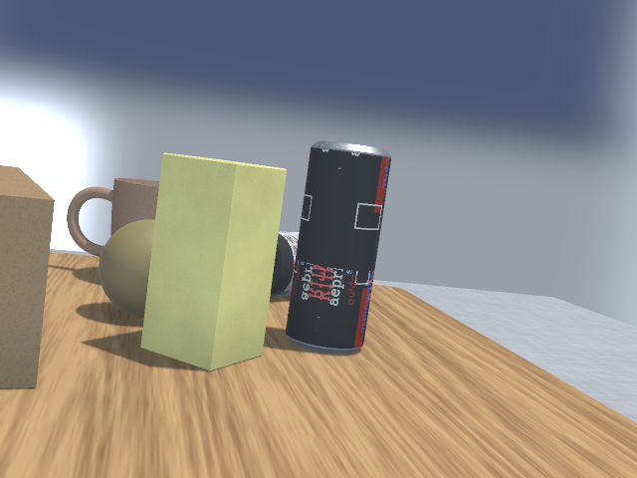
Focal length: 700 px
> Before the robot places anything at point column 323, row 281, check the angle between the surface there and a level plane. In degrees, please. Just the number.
90
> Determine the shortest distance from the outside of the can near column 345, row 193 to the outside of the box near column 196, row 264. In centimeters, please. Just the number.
3.6
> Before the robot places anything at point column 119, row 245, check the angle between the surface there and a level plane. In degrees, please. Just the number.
60
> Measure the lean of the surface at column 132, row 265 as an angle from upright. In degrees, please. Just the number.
12
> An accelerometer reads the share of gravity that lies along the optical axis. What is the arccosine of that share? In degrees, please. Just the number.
84
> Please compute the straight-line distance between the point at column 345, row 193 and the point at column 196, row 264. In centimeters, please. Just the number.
10.9
